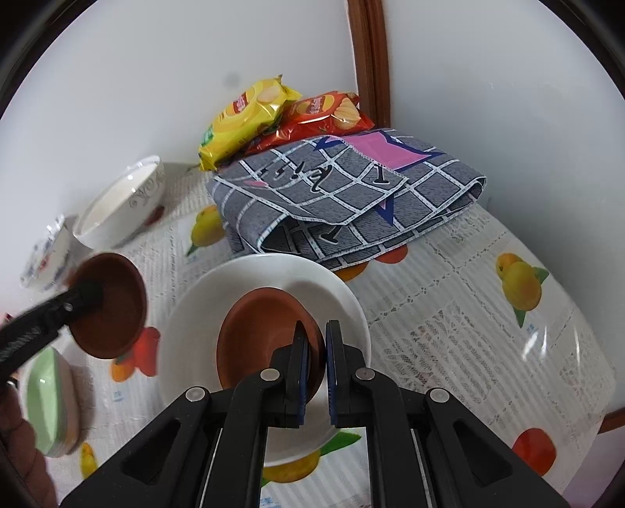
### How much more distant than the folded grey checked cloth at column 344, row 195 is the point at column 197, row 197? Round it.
9 centimetres

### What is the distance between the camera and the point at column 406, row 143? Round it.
25 centimetres

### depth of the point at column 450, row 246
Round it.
21 centimetres

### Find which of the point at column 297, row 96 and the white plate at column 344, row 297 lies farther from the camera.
The point at column 297, row 96

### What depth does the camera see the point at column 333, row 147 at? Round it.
25 centimetres

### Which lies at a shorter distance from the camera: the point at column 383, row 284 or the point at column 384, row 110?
The point at column 383, row 284

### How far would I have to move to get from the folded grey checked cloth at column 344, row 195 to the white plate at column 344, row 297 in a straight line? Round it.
13 centimetres

